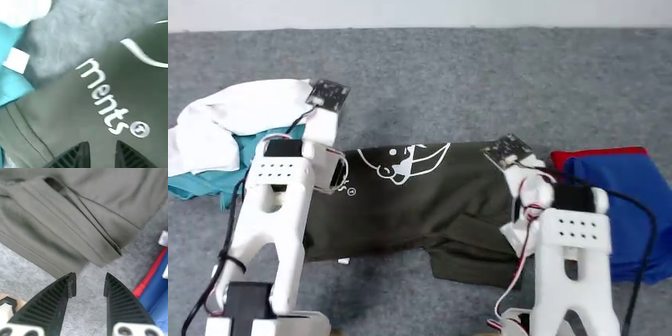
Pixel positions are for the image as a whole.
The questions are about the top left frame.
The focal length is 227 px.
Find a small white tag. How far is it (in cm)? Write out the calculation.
Position in the image: (18, 59)
Edges: (12, 69), (21, 51)
Size in pixels = √((21 - 12)² + (69 - 51)²) = 20 px
Real size ≈ 1.4 cm
Depth = focal length · real size / size in pixels = 227 · 1.4 / 20 = 15.9 cm
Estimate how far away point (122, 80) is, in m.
0.16
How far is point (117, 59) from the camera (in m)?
0.17
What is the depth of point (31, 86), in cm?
16.6
